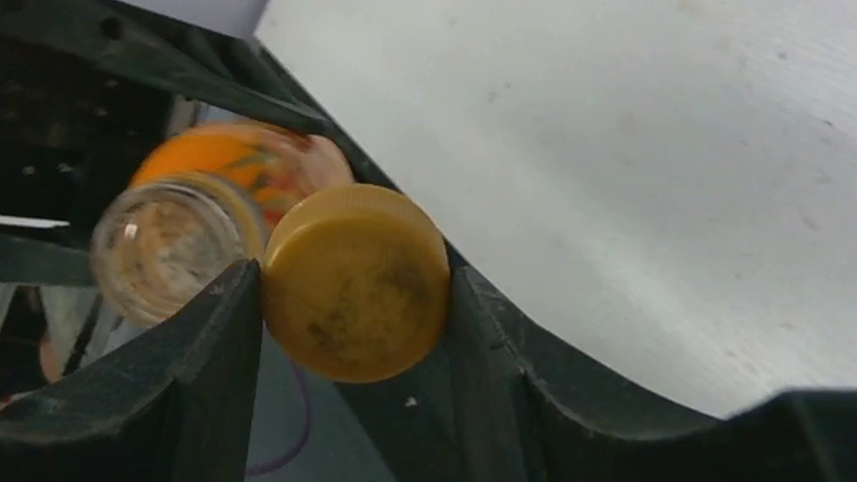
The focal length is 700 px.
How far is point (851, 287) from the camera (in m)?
0.336
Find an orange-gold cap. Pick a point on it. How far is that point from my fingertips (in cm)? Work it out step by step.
Where the fingertips would meet: pixel (354, 271), depth ≈ 14.9 cm
Orange-gold cap: pixel (356, 258), depth ≈ 13.6 cm
Forward = object depth − fingertip depth = 13.6 − 14.9 = -1.3 cm
Right of the fingertips ≈ 0.1 cm
Down from the fingertips ≈ -0.4 cm
Straight-line distance = √(forward² + right² + down²) = √((-1.3)² + 0.1² + (-0.4)²) = 1.4 cm
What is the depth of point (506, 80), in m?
0.519
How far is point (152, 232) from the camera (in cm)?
18.3
